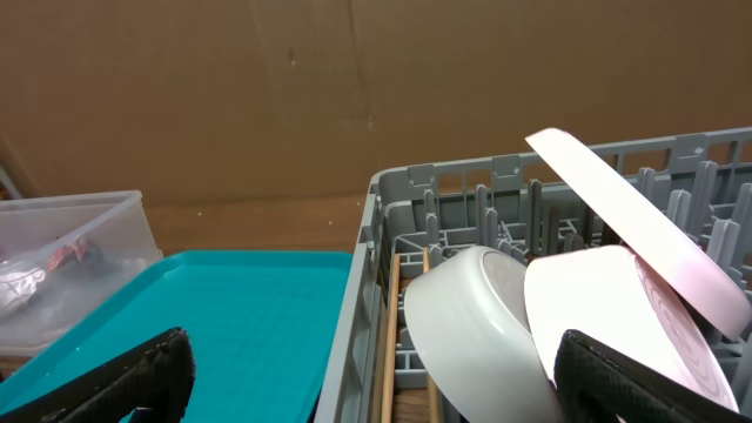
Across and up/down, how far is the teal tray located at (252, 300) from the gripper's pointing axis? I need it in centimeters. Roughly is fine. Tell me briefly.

Shift 14 centimetres left and 20 centimetres down.

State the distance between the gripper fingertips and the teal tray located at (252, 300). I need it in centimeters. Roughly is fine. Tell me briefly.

It's 36 centimetres.

